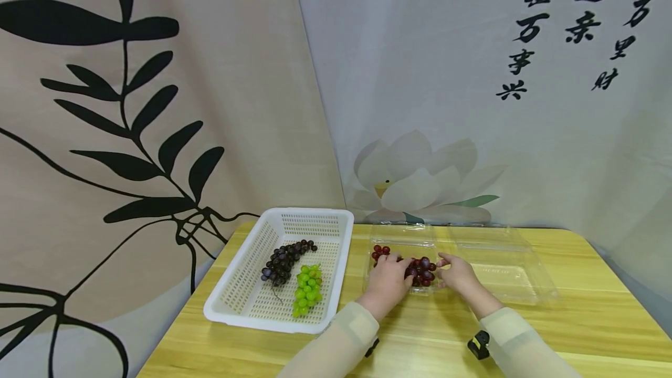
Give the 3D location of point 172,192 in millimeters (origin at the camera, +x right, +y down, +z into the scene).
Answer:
(-377, 8, 564)

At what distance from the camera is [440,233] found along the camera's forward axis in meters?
0.700

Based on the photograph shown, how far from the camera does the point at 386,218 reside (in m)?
0.769

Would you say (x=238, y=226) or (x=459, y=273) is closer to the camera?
(x=459, y=273)

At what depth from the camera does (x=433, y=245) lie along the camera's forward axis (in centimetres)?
65.0

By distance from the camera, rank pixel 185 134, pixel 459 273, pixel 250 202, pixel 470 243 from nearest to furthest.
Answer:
pixel 459 273 < pixel 185 134 < pixel 470 243 < pixel 250 202

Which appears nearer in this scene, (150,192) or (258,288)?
(150,192)

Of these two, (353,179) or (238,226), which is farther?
(238,226)

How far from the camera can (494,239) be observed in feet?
2.192

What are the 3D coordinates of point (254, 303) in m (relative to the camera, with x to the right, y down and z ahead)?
(-0.200, 0.296, 0.588)

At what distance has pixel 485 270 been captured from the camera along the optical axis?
0.616 metres

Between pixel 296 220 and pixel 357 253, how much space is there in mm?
206

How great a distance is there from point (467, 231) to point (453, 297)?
0.224m

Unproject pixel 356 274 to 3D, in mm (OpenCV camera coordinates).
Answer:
(40, 232, 617)

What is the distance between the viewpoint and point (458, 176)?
636 mm

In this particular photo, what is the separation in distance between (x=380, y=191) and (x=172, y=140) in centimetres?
52.6

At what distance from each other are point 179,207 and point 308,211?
0.319 m

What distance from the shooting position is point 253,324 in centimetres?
44.9

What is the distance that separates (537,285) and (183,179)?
86.3cm

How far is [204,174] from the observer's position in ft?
2.150

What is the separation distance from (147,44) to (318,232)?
587 millimetres

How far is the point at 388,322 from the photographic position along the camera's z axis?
0.531 metres

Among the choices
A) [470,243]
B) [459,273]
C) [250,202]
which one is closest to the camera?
[459,273]
